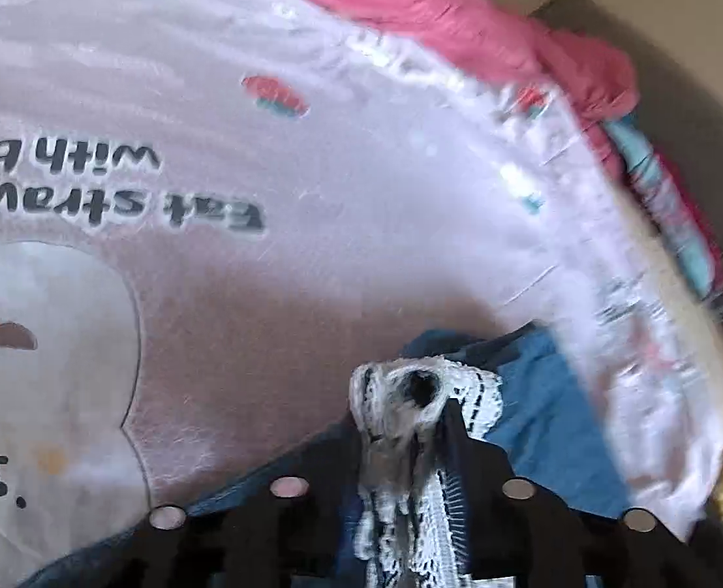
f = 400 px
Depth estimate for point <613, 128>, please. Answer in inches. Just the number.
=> 39.3
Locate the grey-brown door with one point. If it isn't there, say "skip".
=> skip
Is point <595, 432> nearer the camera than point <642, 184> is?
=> yes
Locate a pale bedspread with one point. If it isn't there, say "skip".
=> <273, 96>
